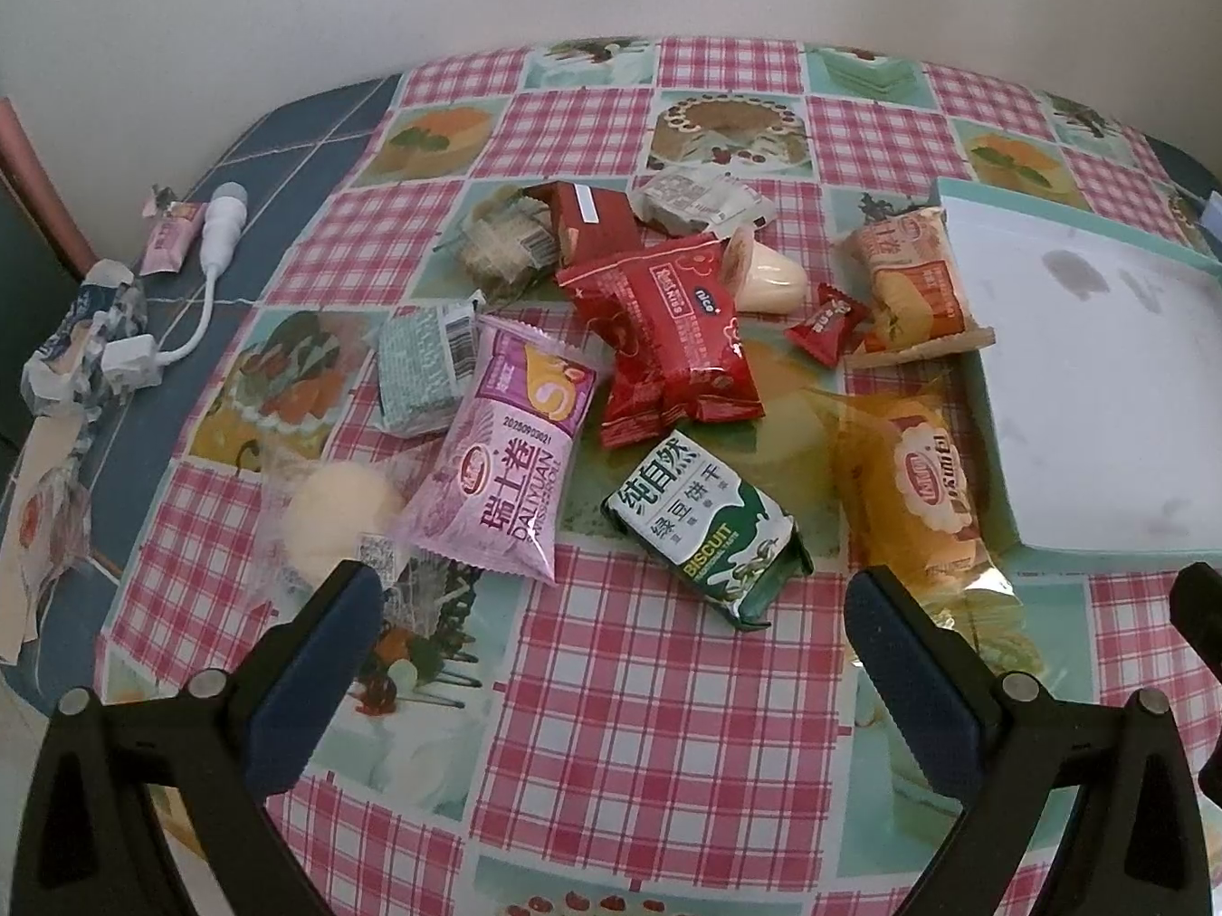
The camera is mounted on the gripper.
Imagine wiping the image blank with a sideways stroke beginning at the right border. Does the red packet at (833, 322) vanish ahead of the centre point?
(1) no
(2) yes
(2) yes
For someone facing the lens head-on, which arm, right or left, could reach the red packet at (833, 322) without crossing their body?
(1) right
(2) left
(2) left
